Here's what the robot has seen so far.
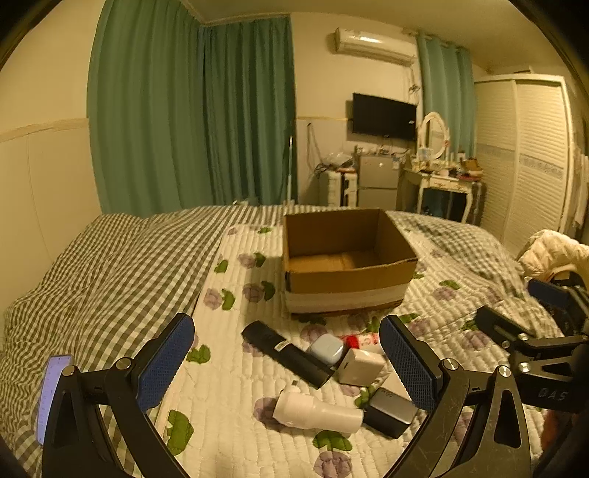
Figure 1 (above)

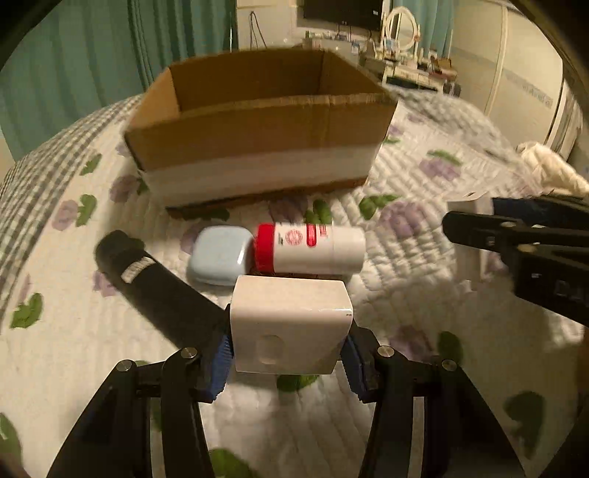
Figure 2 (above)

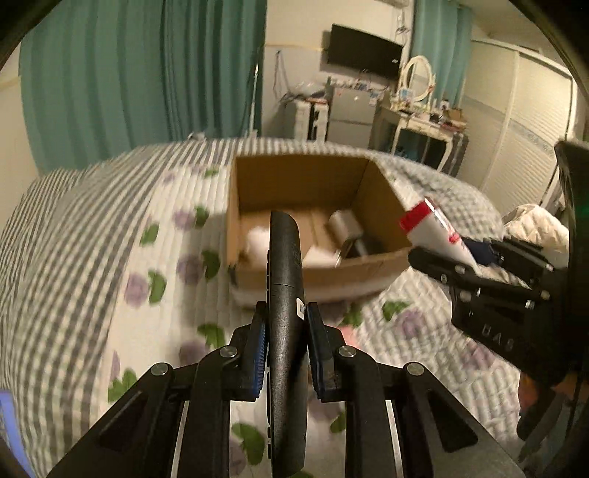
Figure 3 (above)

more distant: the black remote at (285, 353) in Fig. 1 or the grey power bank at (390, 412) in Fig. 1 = The black remote.
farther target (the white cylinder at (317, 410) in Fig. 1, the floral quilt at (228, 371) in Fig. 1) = The floral quilt.
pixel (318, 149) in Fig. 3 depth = 0.533 meters.
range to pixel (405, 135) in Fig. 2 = 0.261 meters.
